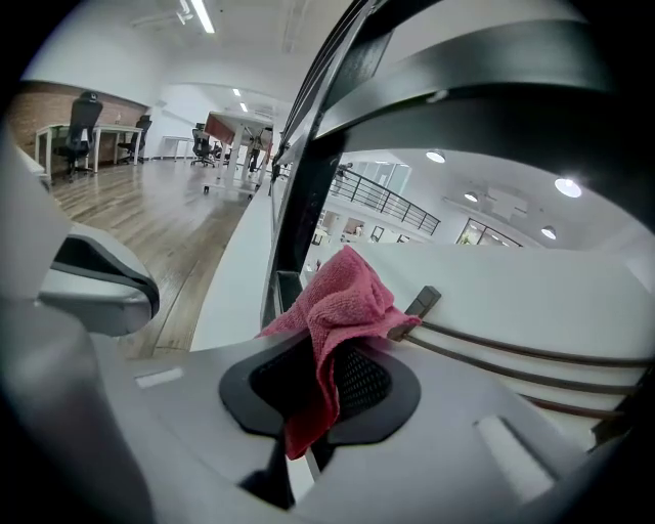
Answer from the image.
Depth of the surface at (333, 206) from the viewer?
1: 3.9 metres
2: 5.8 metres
1
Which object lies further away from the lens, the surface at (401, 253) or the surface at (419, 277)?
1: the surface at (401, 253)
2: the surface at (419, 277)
1
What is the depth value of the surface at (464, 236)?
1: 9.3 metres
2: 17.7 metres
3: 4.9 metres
3
